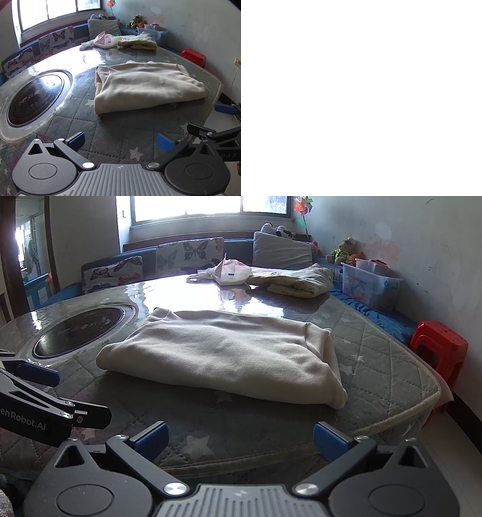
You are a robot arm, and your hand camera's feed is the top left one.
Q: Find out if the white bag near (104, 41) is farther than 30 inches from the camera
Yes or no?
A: no
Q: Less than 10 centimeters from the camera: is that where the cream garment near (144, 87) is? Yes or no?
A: no
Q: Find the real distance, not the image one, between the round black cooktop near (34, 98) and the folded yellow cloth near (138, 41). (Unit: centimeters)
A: 46.8 centimeters
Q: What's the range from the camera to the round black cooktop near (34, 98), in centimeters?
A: 26.0 centimeters
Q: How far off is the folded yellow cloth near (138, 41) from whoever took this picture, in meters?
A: 0.444 meters
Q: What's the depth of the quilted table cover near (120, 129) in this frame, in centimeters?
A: 19.0 centimeters
